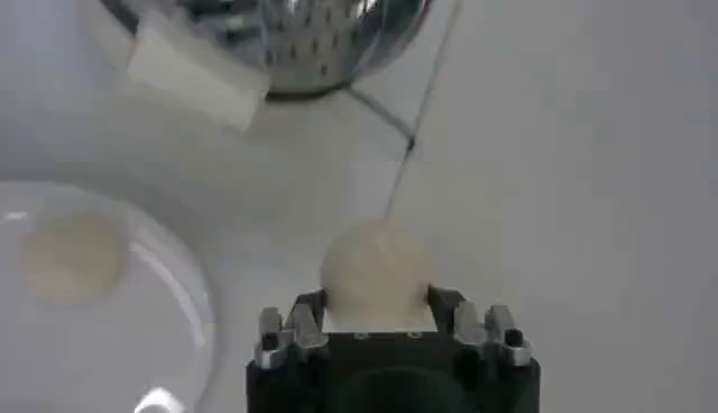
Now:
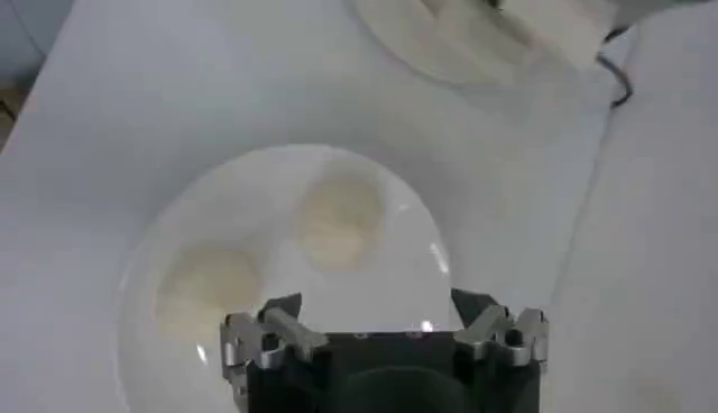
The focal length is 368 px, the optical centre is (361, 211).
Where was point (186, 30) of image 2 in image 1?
out of view
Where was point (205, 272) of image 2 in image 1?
out of view
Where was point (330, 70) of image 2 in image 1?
[73, 107]
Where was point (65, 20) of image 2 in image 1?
out of view
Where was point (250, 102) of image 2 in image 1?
out of view
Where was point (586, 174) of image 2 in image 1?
[379, 211]
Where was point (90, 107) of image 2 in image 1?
out of view
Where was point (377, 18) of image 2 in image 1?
[125, 61]
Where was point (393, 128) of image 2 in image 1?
[152, 166]
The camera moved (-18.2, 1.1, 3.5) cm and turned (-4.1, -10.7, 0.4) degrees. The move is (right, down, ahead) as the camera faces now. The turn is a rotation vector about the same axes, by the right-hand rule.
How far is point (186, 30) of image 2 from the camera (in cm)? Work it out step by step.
In image 1: out of view, so can't triangulate
Estimated depth ≈ 30.6 cm
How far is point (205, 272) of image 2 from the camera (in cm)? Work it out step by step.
In image 1: out of view, so can't triangulate
Estimated depth ≈ 31.0 cm
